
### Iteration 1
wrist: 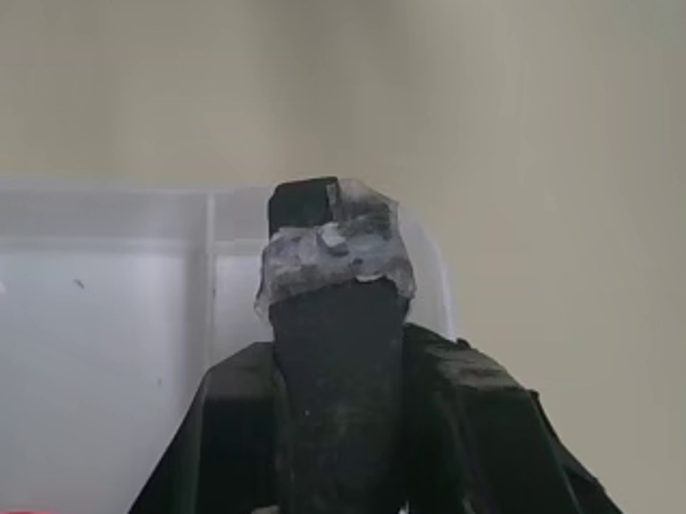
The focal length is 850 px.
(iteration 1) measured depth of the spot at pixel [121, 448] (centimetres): 12.8

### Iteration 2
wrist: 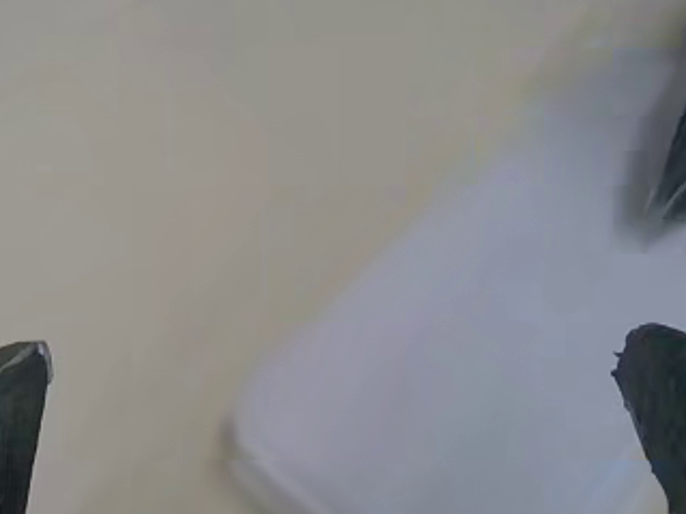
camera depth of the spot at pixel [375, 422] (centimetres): 22.3
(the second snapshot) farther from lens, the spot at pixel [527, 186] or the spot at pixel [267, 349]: spot at pixel [527, 186]
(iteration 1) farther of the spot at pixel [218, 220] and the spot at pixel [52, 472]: spot at pixel [218, 220]
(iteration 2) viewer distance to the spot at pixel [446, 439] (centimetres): 22.2
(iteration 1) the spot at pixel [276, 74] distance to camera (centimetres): 17.5
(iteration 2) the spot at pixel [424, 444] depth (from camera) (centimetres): 22.1
